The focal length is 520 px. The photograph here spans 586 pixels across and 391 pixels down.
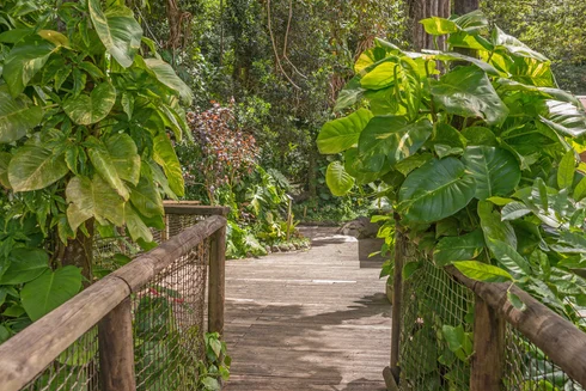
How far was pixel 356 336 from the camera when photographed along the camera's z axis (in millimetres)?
3602

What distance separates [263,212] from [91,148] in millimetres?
6961

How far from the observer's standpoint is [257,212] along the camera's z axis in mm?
8102

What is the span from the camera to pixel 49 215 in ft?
5.00

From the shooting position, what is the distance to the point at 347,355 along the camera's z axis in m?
3.21

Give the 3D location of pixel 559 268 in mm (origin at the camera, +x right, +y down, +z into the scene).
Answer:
(670, 183, 1275)

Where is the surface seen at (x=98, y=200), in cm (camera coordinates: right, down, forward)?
(-51, 1, 140)

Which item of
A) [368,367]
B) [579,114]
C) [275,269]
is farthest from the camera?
[275,269]

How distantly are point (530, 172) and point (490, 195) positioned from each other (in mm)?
261

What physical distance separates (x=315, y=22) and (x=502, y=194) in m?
8.73

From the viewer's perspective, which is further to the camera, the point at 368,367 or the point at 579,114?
the point at 368,367

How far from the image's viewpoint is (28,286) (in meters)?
1.37

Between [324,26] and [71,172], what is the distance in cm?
868

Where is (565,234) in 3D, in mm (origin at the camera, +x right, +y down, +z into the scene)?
(589, 85, 1099)

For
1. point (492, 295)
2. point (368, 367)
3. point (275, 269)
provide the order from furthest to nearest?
point (275, 269) > point (368, 367) > point (492, 295)

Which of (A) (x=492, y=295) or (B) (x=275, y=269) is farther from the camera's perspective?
(B) (x=275, y=269)

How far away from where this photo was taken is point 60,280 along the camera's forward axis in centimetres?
138

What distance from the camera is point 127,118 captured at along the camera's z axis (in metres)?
1.53

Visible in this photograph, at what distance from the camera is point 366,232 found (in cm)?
922

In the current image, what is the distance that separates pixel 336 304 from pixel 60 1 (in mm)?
3443

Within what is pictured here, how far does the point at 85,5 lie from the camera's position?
1403 mm

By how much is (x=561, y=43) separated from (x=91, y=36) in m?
14.9

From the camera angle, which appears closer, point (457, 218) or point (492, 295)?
point (492, 295)
